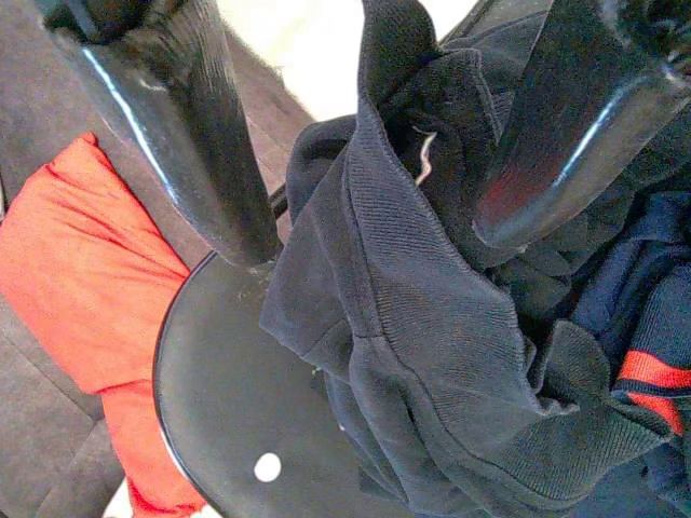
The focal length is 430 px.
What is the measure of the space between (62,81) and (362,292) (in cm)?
71.4

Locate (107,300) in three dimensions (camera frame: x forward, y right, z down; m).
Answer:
(0.618, -0.348, 0.052)

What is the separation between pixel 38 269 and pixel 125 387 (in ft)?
0.724

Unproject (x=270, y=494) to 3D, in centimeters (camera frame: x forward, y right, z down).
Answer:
(30.9, -5.5, 16.8)

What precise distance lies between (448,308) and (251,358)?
208 millimetres

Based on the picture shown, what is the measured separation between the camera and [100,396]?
2.438 ft

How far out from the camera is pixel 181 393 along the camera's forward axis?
0.309 metres

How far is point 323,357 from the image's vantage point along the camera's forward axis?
206 millimetres

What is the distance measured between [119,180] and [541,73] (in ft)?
2.134

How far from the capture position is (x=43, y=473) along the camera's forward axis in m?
0.708

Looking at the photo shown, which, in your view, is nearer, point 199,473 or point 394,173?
point 394,173

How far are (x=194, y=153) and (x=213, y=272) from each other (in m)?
0.267

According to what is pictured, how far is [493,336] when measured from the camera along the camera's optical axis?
5.65 inches

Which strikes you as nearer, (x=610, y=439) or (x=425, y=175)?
(x=425, y=175)

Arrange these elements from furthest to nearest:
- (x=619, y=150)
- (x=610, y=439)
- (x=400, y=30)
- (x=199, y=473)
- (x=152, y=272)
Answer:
1. (x=152, y=272)
2. (x=199, y=473)
3. (x=610, y=439)
4. (x=400, y=30)
5. (x=619, y=150)

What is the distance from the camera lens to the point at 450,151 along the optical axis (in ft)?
0.402

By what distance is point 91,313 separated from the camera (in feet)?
2.065

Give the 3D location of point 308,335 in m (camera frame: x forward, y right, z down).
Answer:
(0.204, -0.018, 0.034)

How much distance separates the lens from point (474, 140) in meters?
0.120

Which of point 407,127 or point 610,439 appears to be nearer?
point 407,127

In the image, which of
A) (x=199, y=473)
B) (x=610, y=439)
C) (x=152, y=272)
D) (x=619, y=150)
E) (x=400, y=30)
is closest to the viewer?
(x=619, y=150)

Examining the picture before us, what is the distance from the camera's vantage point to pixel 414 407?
0.614 ft

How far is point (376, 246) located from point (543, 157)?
0.221 ft
